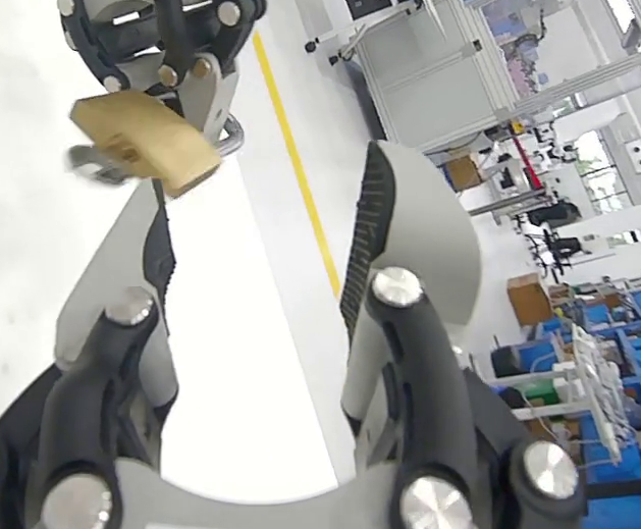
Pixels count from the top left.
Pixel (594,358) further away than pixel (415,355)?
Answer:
Yes
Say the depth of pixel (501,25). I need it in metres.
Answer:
2.9
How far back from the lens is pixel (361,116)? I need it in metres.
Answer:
3.2
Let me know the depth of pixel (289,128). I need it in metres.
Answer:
2.3
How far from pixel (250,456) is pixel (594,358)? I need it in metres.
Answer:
2.7
